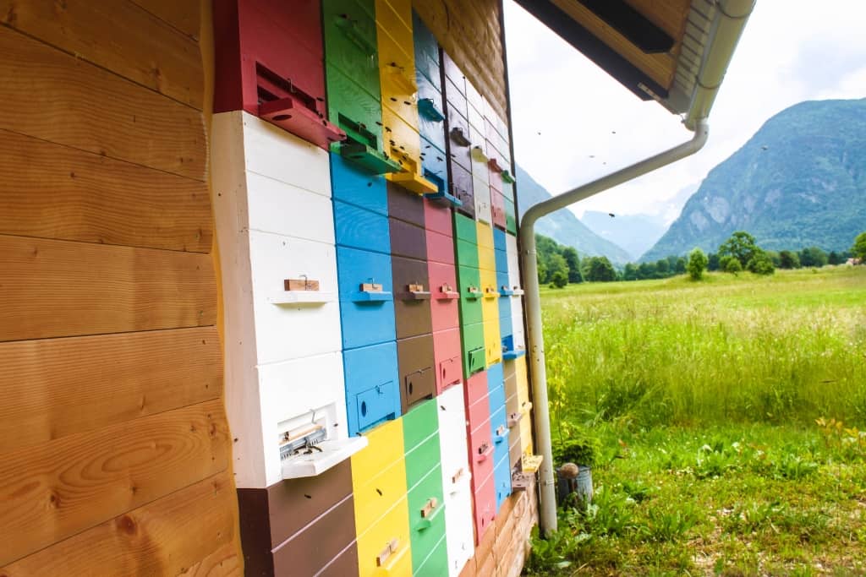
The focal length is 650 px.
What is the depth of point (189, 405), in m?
1.31
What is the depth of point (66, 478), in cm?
113.7
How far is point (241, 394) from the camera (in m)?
1.39
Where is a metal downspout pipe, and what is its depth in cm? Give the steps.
Location: (536, 300)
Edge pixels: (543, 532), (702, 120)
Apparent size = √((702 − 543)² + (532 − 120)²) = 442 px
Actual size ≈ 230.0 cm
Depth = focal length × actual size ÷ apparent size = 650 × 230.0 ÷ 442 = 338.2 cm
